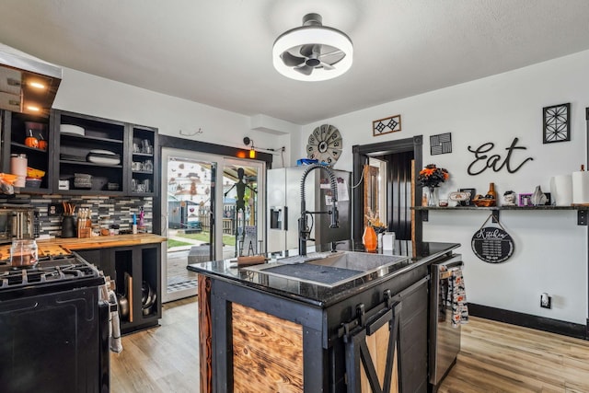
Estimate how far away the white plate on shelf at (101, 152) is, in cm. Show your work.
Edge pixels: (90, 151), (115, 153)
Real size ≈ 26.1 cm
Apparent size = sqrt((115 - 90)^2 + (153 - 151)^2) = 25 px
Focal length ≈ 300 px
Distance from the camera = focal length * real size / apparent size = 300 * 26.1 / 25 = 313.2 cm
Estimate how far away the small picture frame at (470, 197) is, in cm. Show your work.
Edge pixels: (467, 188), (467, 205)
Real size ≈ 20.2 cm
Apparent size = 205 - 188 = 17 px
Distance from the camera = focal length * real size / apparent size = 300 * 20.2 / 17 = 356.5 cm
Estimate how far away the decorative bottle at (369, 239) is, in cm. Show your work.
Edge pixels: (369, 225), (369, 252)
Real size ≈ 19.3 cm
Apparent size = 252 - 225 = 27 px
Distance from the camera = focal length * real size / apparent size = 300 * 19.3 / 27 = 214.4 cm
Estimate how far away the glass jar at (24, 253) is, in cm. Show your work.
Edge pixels: (9, 253), (38, 253)
Real size ≈ 17.7 cm
Apparent size = 38 - 9 = 29 px
Distance from the camera = focal length * real size / apparent size = 300 * 17.7 / 29 = 183.1 cm
